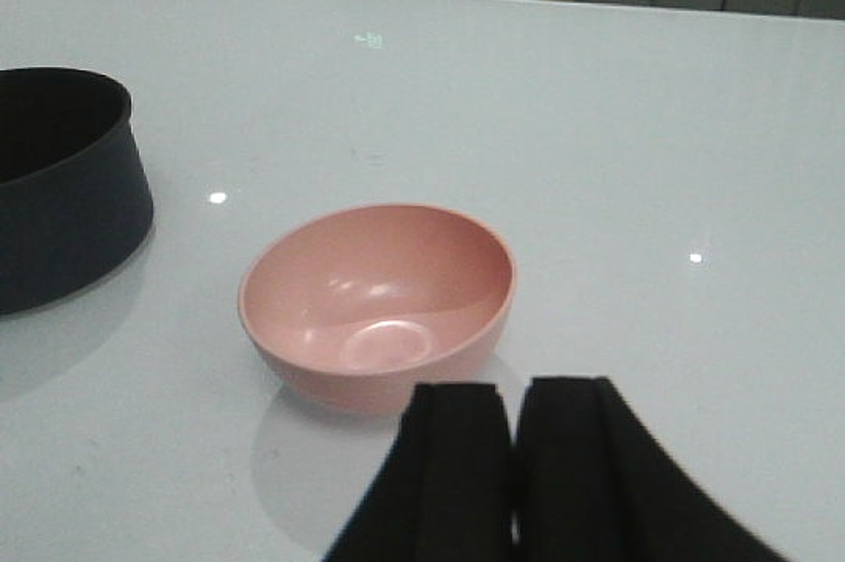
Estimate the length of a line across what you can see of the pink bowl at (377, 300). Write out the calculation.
True size ≈ 13.2 cm
Opposite edges: (264, 358), (503, 247)
Apparent size = √((503 - 264)² + (358 - 247)²) = 264 px
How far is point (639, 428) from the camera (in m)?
0.10
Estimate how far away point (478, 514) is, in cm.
8.1
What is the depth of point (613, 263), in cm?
49.1
